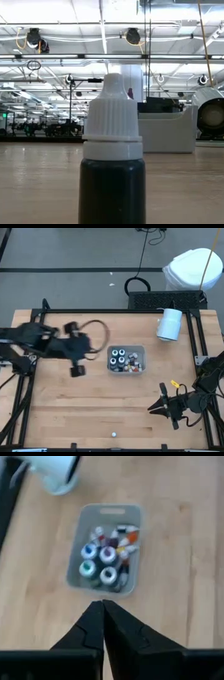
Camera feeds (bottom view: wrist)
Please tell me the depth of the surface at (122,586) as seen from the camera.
approx. 451 mm
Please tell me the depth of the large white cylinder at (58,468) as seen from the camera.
approx. 463 mm
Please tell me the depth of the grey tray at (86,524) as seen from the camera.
approx. 476 mm
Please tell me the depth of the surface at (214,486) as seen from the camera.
approx. 526 mm
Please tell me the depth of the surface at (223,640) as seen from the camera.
approx. 418 mm
